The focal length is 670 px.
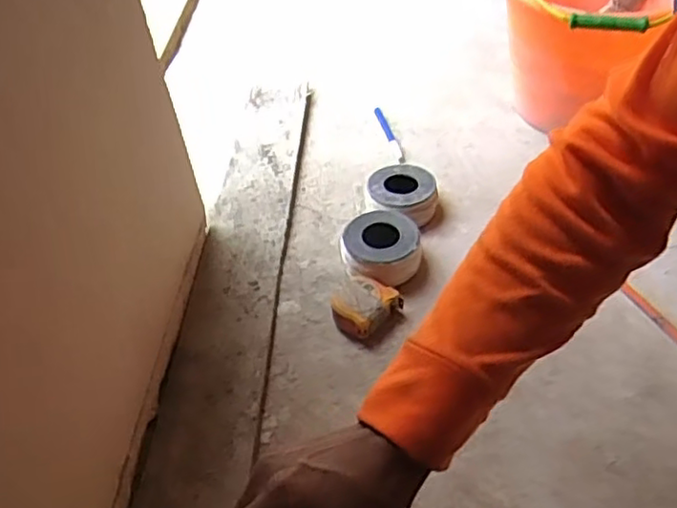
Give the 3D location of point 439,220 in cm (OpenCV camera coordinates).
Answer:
(12.5, -4.2, 82.5)

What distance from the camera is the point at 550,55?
0.791 meters

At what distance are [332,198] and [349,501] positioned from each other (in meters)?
0.533

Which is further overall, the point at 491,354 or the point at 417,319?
the point at 417,319

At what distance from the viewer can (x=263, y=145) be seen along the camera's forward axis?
91.7cm

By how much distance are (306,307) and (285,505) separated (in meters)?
0.382

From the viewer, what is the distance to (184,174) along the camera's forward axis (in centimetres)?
76.1

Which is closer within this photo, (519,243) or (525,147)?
(519,243)

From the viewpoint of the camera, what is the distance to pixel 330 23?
5.223 ft

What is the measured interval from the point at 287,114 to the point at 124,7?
0.437m

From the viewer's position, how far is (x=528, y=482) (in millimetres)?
586

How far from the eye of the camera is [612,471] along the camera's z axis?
58.3 cm

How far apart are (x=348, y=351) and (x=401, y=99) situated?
1.181 metres

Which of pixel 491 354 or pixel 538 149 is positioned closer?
pixel 491 354

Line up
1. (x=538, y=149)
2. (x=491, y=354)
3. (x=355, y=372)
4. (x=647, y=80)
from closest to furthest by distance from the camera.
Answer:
(x=647, y=80) < (x=491, y=354) < (x=355, y=372) < (x=538, y=149)

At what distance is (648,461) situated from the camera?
1.916ft

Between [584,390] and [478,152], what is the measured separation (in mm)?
352

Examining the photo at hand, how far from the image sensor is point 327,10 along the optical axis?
1.569m

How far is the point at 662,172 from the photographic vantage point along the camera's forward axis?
38.7cm

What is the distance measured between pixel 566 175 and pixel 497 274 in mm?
74

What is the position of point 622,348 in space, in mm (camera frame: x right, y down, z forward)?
(293, 97, 690)

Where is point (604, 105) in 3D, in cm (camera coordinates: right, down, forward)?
(16.5, -9.2, 41.3)

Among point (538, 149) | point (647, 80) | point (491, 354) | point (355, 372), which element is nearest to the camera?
point (647, 80)
